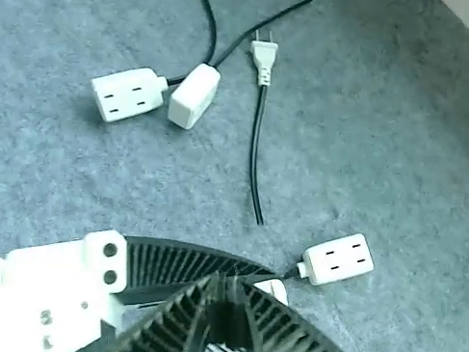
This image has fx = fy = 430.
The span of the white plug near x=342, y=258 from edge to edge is 2.9 centimetres.
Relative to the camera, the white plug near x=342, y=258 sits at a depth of 33.2 centimetres.
